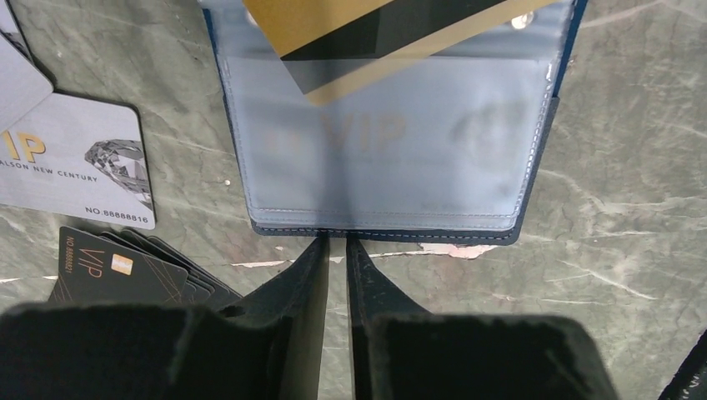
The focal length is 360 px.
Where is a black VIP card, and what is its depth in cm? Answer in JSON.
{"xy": [109, 272], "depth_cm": 16.3}
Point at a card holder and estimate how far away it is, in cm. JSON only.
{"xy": [398, 162], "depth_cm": 11.9}
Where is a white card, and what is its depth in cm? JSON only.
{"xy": [72, 153], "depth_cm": 13.0}
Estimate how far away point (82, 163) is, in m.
0.133
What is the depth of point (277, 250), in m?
0.156
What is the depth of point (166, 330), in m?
0.032
